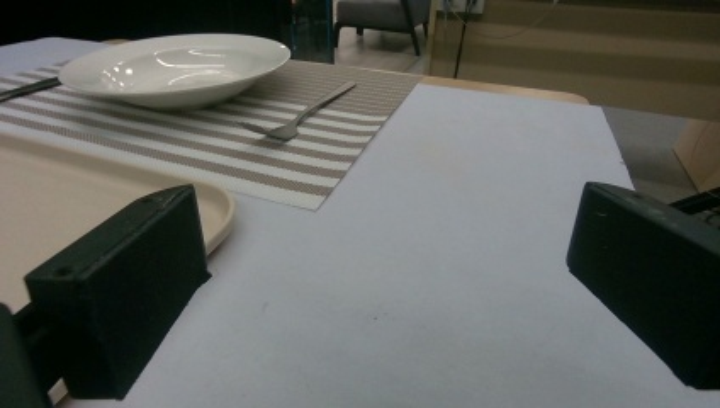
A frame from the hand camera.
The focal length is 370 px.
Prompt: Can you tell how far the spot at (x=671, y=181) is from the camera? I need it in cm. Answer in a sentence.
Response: The distance between the lens and the spot at (x=671, y=181) is 157.2 centimeters.

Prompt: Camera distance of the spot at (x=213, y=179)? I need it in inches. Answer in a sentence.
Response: Looking through the camera, the spot at (x=213, y=179) is about 10.0 inches away.

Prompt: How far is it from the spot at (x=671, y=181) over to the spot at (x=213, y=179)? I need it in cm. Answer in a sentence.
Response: The segment joining the spot at (x=671, y=181) and the spot at (x=213, y=179) has a length of 195.4 centimeters.

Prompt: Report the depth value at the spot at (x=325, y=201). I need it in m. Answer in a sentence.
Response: From where the picture was taken, the spot at (x=325, y=201) is about 0.236 meters away.

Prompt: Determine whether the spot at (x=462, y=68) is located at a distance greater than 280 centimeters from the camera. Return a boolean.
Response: False

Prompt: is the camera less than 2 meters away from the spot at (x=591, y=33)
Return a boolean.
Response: True

